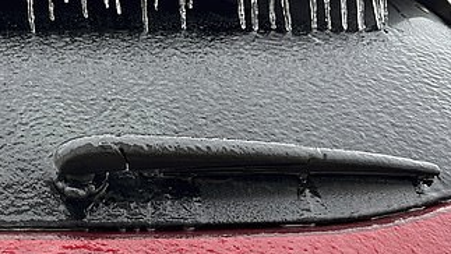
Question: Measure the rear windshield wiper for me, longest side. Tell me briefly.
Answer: Around 0.43 m, longest side.

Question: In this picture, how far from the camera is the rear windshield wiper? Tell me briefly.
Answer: Roughly 1.48 m from the viewpoint.

